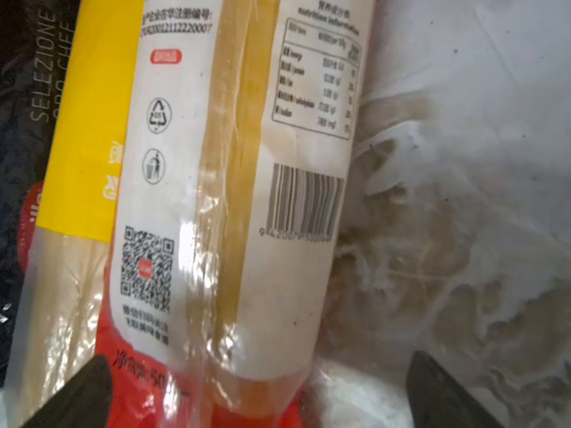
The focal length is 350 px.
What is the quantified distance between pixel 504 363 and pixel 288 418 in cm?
7.7

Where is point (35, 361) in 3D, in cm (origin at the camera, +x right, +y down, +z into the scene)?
(-10.3, 5.6, 14.3)

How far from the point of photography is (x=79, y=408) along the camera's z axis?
0.260 feet

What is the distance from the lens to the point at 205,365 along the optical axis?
0.354ft

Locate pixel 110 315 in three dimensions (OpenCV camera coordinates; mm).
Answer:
(-65, 34, 128)

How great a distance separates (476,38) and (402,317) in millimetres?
99

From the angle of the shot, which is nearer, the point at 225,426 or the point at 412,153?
the point at 225,426

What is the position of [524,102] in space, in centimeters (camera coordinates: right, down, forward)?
(8.2, -3.7, 12.3)

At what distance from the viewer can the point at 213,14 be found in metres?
0.099

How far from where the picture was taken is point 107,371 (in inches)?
3.69

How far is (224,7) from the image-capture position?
9.8 cm

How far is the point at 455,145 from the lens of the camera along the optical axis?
13.0 centimetres

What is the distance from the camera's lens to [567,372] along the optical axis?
0.127 metres

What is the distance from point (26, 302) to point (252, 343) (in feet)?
0.351

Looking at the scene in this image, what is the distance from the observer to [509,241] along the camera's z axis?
0.128 m

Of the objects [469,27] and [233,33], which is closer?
[233,33]

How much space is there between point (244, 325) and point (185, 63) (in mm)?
76

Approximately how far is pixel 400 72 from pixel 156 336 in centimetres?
12.5

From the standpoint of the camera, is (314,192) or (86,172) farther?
(86,172)

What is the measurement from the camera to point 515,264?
128 millimetres

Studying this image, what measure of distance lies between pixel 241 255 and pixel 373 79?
0.275 ft
